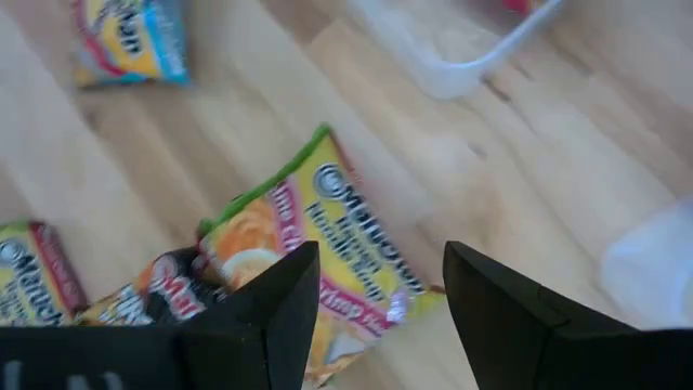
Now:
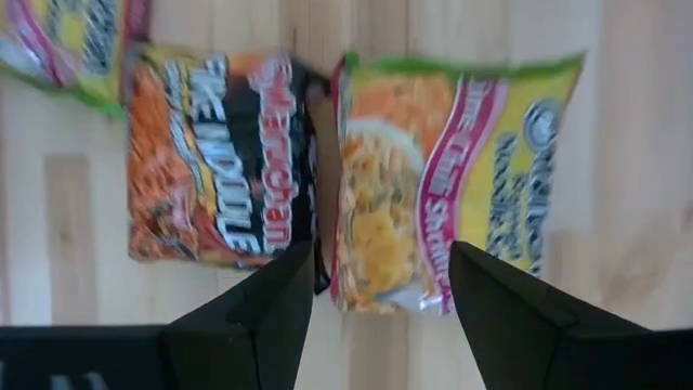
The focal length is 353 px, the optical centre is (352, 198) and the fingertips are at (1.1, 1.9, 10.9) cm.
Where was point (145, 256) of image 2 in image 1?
out of view
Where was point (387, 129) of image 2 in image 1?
[247, 254]
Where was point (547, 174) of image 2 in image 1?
[360, 204]
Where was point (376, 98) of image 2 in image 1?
[228, 240]
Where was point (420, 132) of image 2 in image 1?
[265, 241]
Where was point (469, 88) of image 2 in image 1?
[272, 194]
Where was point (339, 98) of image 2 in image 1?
[209, 256]
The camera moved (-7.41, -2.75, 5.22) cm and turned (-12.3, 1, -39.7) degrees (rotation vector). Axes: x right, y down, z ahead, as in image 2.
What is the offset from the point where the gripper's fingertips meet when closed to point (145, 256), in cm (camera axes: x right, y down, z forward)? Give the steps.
Same point in image 1: out of view, so can't triangulate
Estimated depth ≈ 18.8 cm
Right of the camera ≈ -11.2 cm
Down from the camera ≈ 3.1 cm
From the fingertips = (right, down, depth) - fingertips = (-11.2, 3.1, 18.8) - (1.1, 1.9, 10.9) = (-12.3, 1.2, 7.9) cm
If I closed now, would that point be between the fingertips? no
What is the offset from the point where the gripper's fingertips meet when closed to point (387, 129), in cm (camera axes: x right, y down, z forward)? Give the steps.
Same point in image 1: (247, 254)
Lens distortion: small
With the camera's turn undone = (247, 254) rotated by (12.3, -1, 39.7) degrees = (253, 100)
Disparity in x = 253 - 387 = -134 px
Pixels from centre = 253 - 352 = -99 px
Depth = (focal length · move right - pixels from centre · move ahead) / disparity = (353 · (-7.41) - (-99) · 5.22) / (-134) = (-2615.73 - (-516.78)) / (-134) = -2098.95 / (-134) = 15.7 cm
Right of the camera = (x - centre x) · depth / focal length = (387 - 352) · 15.7 / 353 = 1.6 cm
Down from the camera = (y - centre y) · depth / focal length = (129 - 198) · 15.7 / 353 = -3.1 cm
From the fingertips = (right, down, depth) - fingertips = (1.6, -3.1, 15.7) - (1.1, 1.9, 10.9) = (0.5, -5.0, 4.8) cm
If I closed now, would that point be between the fingertips? no
